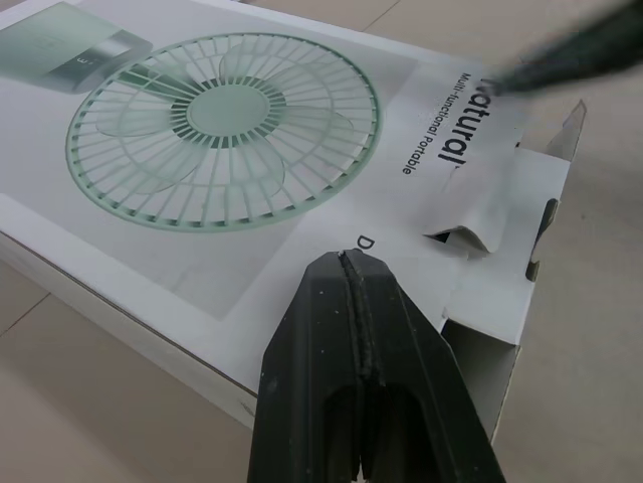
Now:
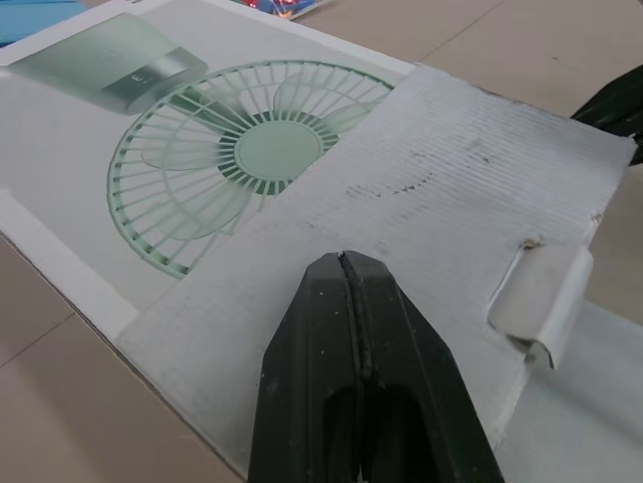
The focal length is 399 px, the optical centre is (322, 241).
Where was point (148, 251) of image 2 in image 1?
[114, 206]
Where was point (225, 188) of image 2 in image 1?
[181, 147]
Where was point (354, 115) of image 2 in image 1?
[295, 75]
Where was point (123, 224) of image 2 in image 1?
[87, 187]
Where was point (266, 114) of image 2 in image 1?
[213, 80]
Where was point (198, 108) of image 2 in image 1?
[147, 81]
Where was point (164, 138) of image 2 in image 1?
[117, 110]
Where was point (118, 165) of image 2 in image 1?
[74, 137]
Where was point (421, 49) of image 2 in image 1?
[358, 27]
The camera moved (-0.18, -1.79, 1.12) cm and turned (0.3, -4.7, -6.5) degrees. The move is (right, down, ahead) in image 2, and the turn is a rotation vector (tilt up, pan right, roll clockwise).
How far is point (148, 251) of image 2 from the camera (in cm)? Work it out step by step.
Same point in image 1: (114, 206)
Lens distortion: small
Without the rotation = (114, 206) rotated by (-0.3, 4.7, 6.5) degrees = (159, 189)
Parallax in y = 189 - 251 = -62 px
Pixels from centre = 189 - 241 = -52 px
Depth = (focal length · move down - pixels from centre · move ahead) / parallax = (399 · (-1.79) - (-52) · 1.12) / (-62) = (-714.21 - (-58.24)) / (-62) = -655.97 / (-62) = 10.6 cm
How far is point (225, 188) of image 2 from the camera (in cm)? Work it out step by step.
Same point in image 1: (181, 147)
Lens distortion: small
Without the rotation = (181, 147) rotated by (-0.3, 4.7, 6.5) degrees = (228, 138)
Parallax in y = 138 - 188 = -50 px
Pixels from centre = 138 - 241 = -103 px
Depth = (focal length · move down - pixels from centre · move ahead) / parallax = (399 · (-1.79) - (-103) · 1.12) / (-50) = (-714.21 - (-115.36)) / (-50) = -598.85 / (-50) = 12.0 cm
